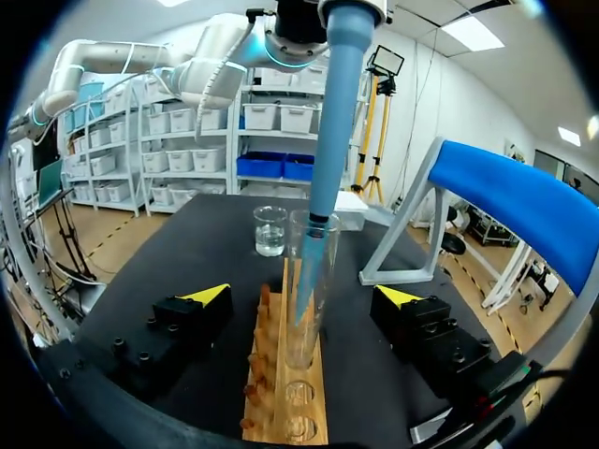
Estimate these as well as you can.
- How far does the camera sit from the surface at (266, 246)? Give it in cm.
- Approximately 37 centimetres
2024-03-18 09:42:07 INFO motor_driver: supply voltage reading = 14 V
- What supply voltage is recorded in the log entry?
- 14 V
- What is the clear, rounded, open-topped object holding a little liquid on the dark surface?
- It is a glass beaker.
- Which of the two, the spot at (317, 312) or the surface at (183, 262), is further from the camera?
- The surface at (183, 262)
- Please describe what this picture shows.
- The picture shows a robotic workspace in which a blue pipette-like tool extends into a clear tube, with a robot arm and storage shelves in the background.
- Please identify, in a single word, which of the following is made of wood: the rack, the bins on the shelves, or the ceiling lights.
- Rack
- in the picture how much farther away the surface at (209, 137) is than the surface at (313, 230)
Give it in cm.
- Approximately 190 centimetres
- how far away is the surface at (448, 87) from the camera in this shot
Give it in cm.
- Approximately 176 centimetres
